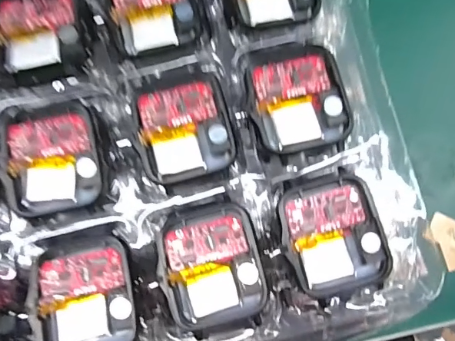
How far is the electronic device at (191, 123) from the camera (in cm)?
17.3
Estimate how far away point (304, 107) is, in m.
0.171
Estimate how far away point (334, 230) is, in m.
0.164
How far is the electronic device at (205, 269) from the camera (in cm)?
16.5
